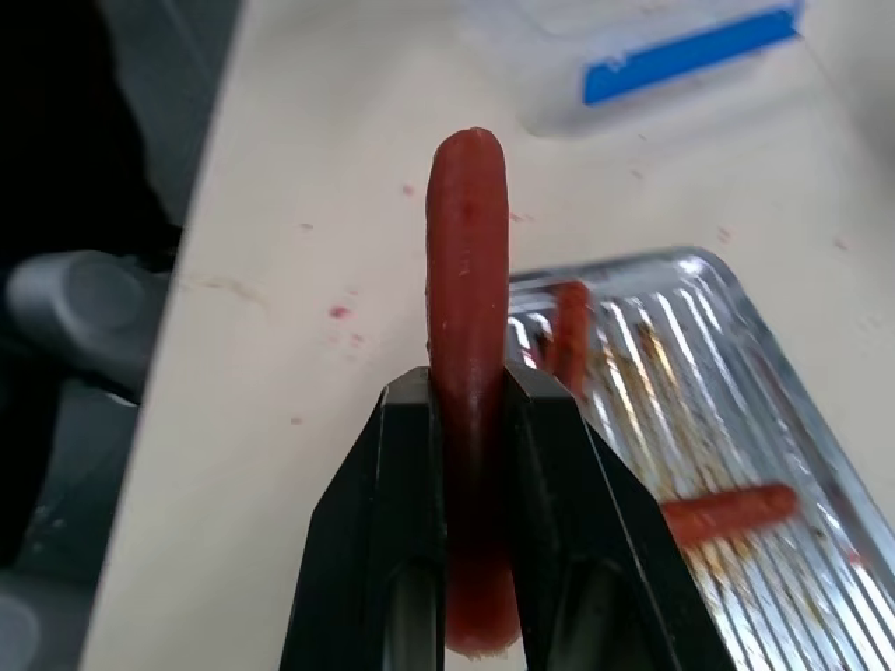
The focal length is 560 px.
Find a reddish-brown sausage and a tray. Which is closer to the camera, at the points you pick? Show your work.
Reddish-brown sausage: pixel (737, 510), depth ≈ 19.8 cm
Tray: pixel (697, 397), depth ≈ 23.5 cm
Comparison: 19.8 < 23.5
Closer to the camera: reddish-brown sausage
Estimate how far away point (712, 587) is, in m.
0.195
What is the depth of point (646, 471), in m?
0.221
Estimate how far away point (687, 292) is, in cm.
26.0
